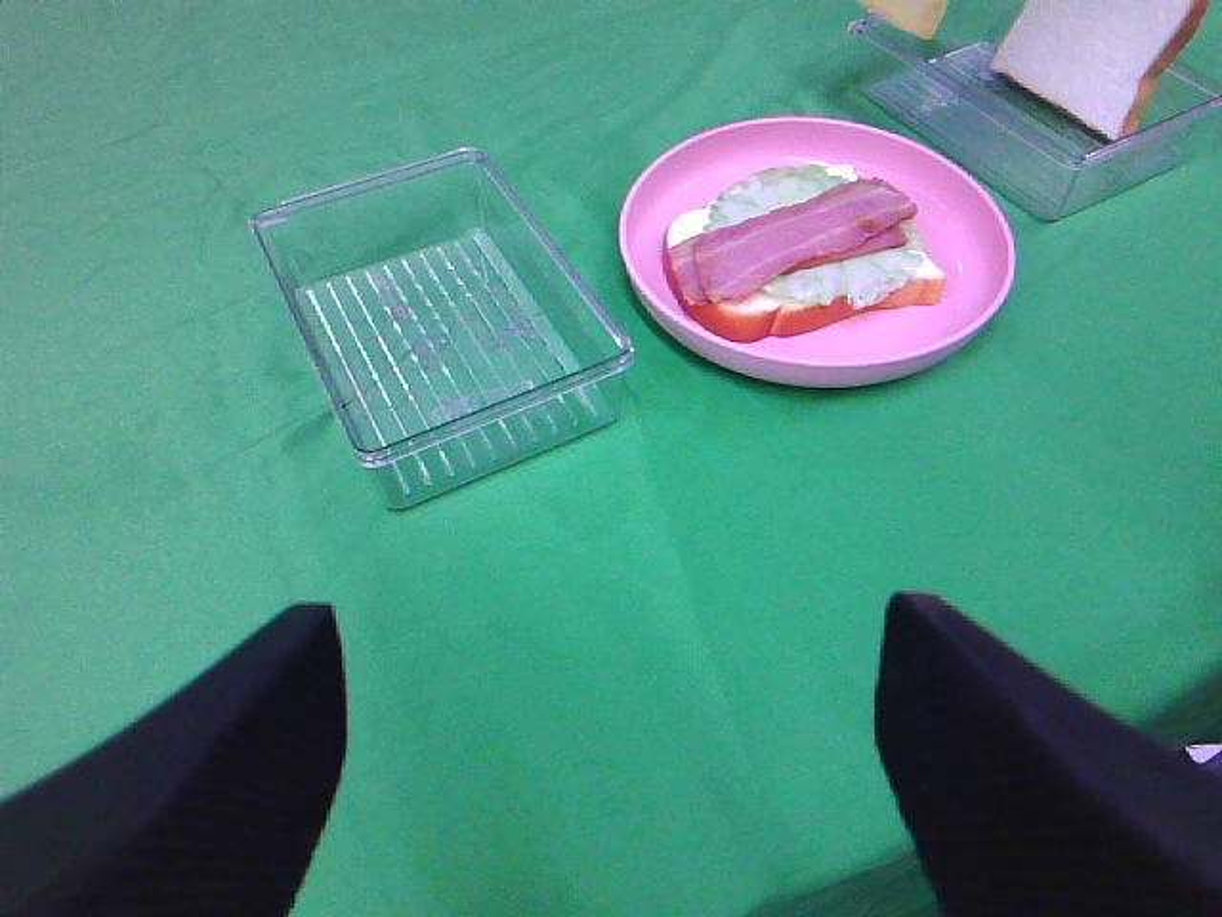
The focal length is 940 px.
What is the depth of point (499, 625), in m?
0.40
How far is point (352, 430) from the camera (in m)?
0.41
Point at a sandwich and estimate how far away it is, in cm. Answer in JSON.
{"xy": [799, 249], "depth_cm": 50.1}
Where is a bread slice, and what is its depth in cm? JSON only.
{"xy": [1093, 58], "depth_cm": 60.4}
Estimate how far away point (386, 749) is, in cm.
36.2
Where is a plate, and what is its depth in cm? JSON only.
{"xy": [867, 348], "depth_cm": 49.2}
